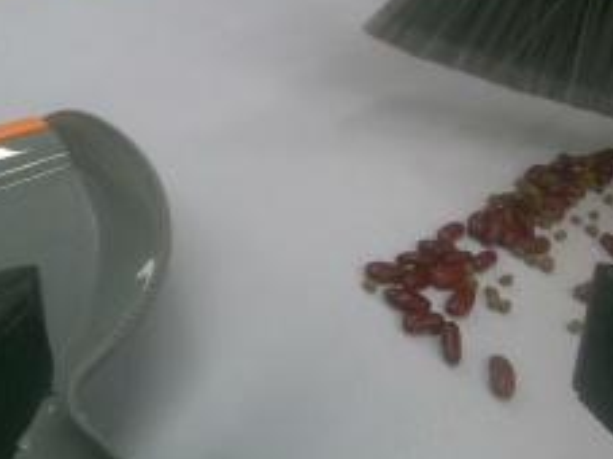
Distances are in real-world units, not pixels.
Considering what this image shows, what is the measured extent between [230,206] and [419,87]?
0.167 metres

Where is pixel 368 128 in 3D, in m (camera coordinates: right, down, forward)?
(0.031, -0.051, 0.304)

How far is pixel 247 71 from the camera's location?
0.324 m

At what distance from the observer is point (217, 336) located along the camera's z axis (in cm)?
18.4

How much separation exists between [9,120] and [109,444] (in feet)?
0.537

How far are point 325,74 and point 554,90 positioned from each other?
0.120 m

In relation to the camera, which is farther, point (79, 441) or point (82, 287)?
point (82, 287)

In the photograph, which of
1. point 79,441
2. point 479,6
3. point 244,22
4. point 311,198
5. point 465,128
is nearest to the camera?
point 79,441

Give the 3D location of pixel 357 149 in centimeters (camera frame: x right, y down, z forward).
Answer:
(2.4, -3.8, 28.5)

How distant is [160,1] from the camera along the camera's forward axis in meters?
0.374

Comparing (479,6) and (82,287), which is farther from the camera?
(479,6)

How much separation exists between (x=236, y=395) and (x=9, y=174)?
124mm

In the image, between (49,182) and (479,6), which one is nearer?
(49,182)

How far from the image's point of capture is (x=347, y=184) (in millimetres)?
262

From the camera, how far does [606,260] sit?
0.259 meters

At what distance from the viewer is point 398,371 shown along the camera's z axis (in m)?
0.189

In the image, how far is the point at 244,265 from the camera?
0.211m

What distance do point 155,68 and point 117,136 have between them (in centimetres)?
10.9

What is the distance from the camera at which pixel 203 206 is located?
9.06 inches

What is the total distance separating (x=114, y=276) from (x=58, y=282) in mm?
19

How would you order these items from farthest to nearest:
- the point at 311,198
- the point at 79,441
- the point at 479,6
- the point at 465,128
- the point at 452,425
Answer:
the point at 465,128
the point at 479,6
the point at 311,198
the point at 452,425
the point at 79,441

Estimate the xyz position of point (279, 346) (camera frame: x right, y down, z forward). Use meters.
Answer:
(-0.009, 0.038, 0.186)

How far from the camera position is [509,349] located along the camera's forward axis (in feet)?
0.680
